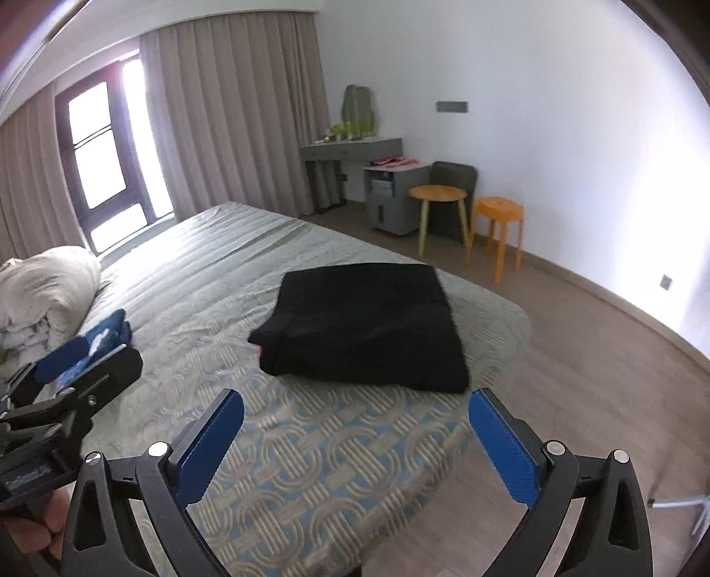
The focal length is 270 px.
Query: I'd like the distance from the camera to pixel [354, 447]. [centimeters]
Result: I'd estimate 26.9 centimeters.
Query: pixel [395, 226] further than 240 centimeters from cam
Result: No.
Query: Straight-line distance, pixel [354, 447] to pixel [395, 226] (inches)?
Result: Just about 71.2 inches.
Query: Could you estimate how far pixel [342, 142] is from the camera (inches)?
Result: The camera is 75.1 inches from pixel [342, 142].
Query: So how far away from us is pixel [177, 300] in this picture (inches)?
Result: The camera is 24.4 inches from pixel [177, 300].
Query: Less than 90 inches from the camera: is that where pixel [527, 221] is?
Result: Yes.
